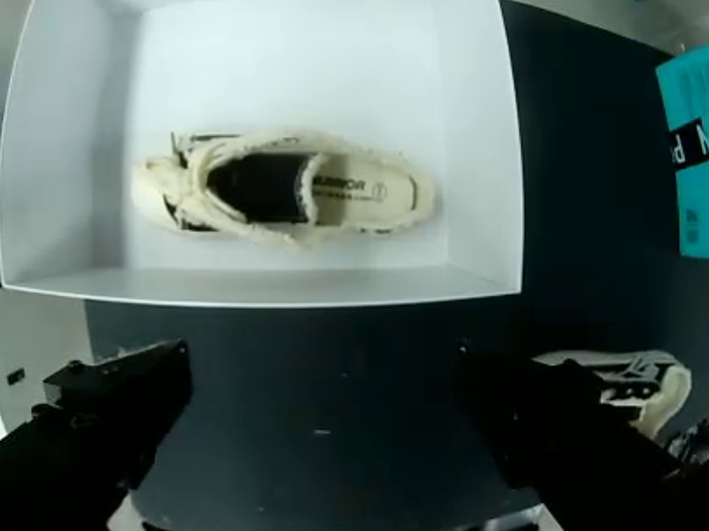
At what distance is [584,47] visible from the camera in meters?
0.345

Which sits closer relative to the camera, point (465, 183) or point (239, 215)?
point (239, 215)

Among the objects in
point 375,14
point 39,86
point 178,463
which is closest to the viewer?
point 39,86

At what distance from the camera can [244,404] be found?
14.07 inches

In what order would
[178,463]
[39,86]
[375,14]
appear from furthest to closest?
[178,463], [375,14], [39,86]

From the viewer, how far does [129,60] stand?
0.296 meters

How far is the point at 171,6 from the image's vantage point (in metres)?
0.291

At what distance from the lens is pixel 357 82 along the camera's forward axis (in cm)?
32.4

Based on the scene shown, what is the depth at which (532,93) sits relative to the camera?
1.131ft

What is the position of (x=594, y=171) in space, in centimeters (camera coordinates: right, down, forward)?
(29.2, -10.1, 36.4)

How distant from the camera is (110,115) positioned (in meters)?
0.303

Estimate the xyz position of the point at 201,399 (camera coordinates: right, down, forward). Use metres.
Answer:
(-0.159, 0.148, 0.353)

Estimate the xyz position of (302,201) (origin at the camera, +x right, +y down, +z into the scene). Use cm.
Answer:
(-3.7, -4.6, 25.9)

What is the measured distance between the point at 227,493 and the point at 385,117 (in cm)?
46.6

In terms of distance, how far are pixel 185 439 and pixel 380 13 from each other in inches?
20.33

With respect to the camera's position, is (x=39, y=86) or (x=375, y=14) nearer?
(x=39, y=86)

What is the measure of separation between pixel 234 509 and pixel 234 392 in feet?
0.604

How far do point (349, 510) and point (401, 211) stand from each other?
1.203 feet

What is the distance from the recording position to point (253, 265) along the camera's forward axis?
0.338m

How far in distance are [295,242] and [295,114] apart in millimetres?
148

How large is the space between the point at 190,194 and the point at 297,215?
3.25 inches

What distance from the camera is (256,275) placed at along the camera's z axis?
315 millimetres

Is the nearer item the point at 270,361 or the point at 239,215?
the point at 239,215
